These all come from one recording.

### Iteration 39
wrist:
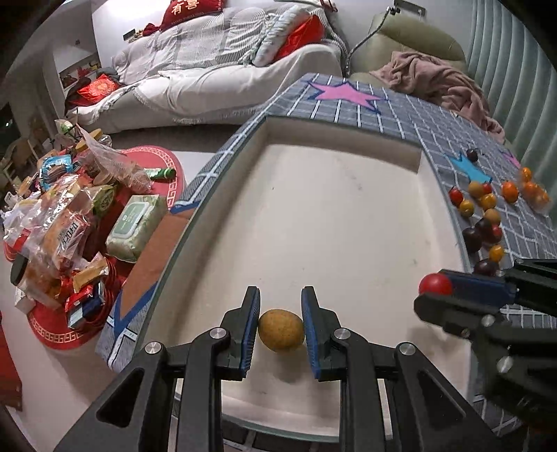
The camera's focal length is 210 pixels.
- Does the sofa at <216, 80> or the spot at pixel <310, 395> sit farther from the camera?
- The sofa at <216, 80>.
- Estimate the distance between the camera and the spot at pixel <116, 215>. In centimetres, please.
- Around 38.7 cm.
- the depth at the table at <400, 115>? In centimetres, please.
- Around 34.3 cm.
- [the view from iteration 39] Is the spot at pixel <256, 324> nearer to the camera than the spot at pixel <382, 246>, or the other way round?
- The spot at pixel <256, 324>.

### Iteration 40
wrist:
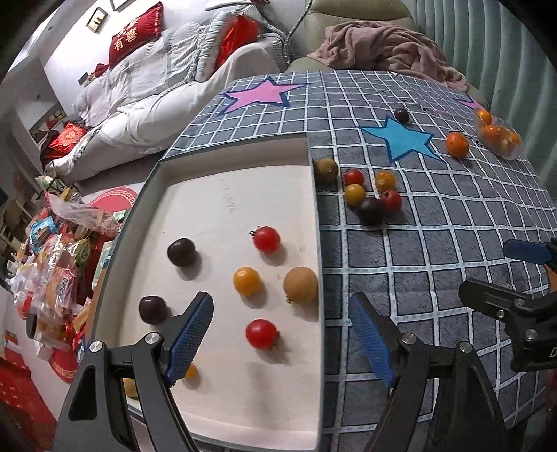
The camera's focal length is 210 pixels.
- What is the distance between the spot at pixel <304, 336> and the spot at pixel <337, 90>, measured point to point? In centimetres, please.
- Around 46.2 cm.
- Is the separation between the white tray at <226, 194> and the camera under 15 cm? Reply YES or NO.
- NO.
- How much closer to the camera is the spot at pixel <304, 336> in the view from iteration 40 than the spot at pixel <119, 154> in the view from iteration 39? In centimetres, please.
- 27.7 cm.
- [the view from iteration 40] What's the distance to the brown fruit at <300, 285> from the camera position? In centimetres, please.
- Around 14.6 cm.
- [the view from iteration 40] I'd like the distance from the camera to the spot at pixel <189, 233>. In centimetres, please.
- Around 21.4 cm.
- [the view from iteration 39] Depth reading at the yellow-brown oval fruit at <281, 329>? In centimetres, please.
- Around 9.9 cm.
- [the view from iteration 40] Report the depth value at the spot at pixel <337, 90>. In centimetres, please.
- Around 37.0 cm.
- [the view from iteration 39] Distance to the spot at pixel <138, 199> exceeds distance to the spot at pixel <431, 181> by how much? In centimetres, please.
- Around 20.5 cm.
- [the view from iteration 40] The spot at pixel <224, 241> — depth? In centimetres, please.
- Around 20.0 cm.
